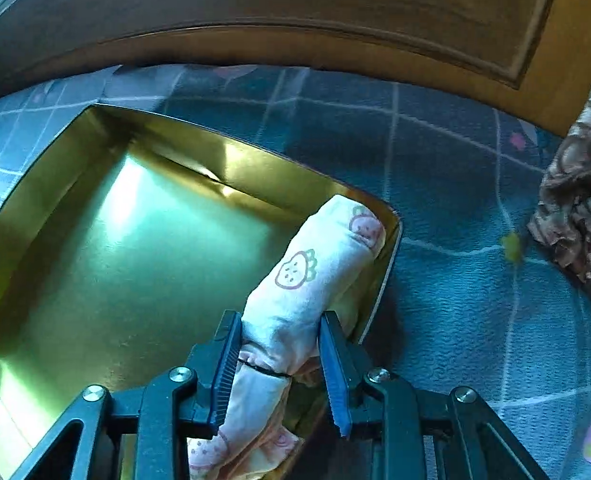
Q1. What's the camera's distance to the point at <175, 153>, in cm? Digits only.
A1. 21.9

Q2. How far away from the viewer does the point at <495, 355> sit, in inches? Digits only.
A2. 5.9

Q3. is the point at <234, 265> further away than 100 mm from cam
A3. Yes

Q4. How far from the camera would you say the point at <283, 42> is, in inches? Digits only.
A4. 10.1

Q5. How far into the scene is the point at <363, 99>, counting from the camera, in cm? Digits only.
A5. 23.8

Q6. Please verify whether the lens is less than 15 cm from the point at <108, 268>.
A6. No

